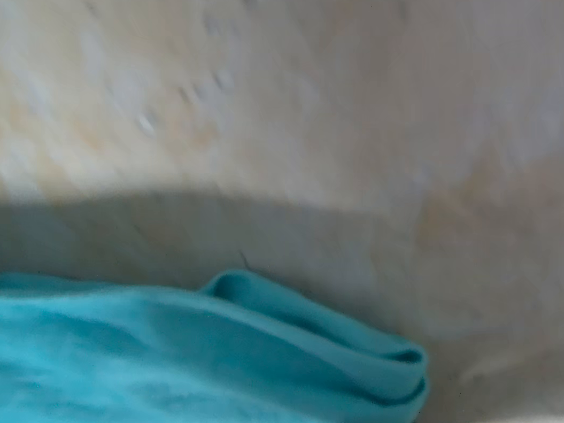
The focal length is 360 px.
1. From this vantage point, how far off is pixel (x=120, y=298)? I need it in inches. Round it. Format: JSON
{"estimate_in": 4}
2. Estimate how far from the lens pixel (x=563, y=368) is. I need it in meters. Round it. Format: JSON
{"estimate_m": 0.06}
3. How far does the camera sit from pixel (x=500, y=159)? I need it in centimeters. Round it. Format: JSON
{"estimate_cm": 5}
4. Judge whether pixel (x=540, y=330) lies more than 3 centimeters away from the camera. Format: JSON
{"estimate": true}
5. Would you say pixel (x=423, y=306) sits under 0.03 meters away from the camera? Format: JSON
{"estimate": false}
